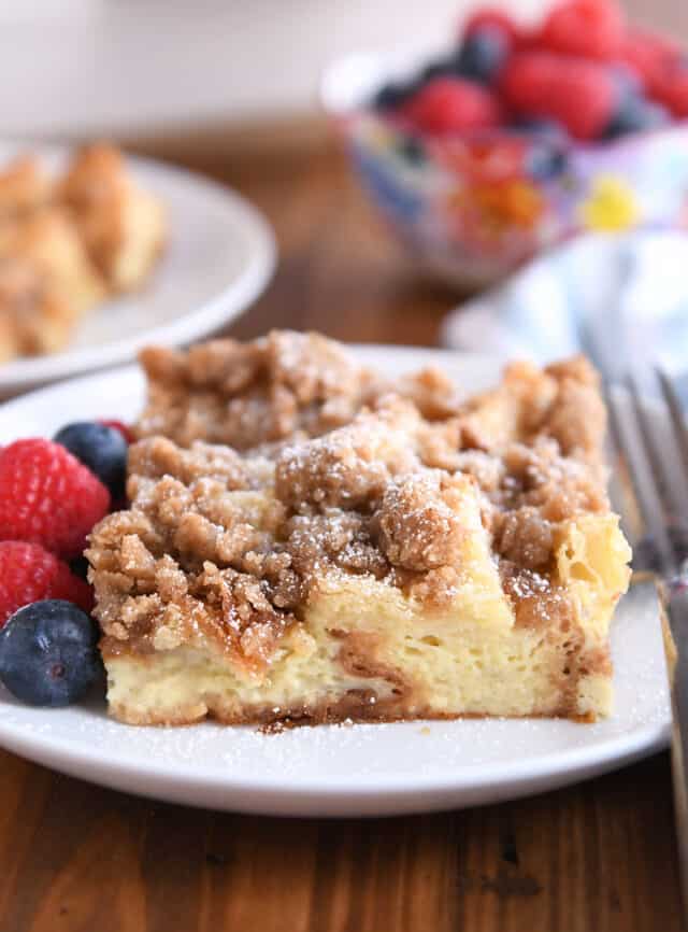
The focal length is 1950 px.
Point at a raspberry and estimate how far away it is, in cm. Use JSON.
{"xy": [561, 90], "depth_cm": 42.3}
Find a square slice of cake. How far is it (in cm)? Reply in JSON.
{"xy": [358, 545], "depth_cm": 27.6}
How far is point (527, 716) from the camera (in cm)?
27.6
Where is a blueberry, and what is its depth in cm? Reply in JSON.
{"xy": [98, 452], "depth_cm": 30.8}
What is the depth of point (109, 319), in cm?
43.2
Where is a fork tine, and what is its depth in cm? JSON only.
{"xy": [642, 475], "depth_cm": 32.8}
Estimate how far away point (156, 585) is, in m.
0.274
